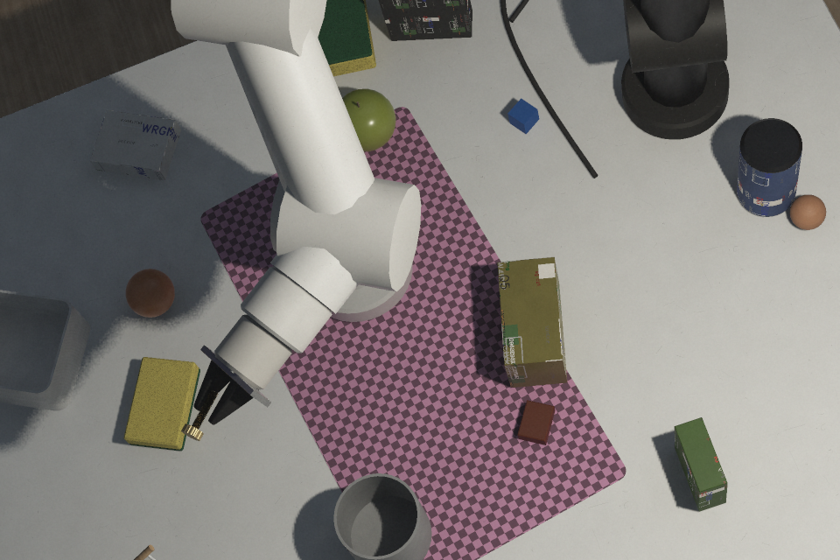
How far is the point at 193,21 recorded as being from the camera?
140.6 centimetres

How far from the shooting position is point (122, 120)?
6.628ft

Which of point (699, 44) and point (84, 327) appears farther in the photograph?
point (84, 327)

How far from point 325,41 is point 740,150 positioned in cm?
53.5

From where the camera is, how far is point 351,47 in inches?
78.79

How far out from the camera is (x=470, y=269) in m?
1.905

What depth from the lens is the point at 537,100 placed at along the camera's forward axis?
197.7 cm

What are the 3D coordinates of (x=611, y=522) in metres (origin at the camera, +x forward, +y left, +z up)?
(1.770, -0.205, -0.260)

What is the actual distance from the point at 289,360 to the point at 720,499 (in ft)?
1.677

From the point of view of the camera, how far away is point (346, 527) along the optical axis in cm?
177.6

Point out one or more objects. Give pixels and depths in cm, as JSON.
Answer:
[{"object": "block", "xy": [536, 423], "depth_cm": 180.6}]

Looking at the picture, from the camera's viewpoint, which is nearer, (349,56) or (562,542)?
(562,542)

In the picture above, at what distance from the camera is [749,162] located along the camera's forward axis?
5.822ft

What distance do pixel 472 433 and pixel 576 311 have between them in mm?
183

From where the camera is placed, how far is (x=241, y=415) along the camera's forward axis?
6.166 feet

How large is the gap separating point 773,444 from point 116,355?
75.5cm

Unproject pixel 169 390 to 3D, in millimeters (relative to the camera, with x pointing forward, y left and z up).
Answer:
(1877, 285, -126)
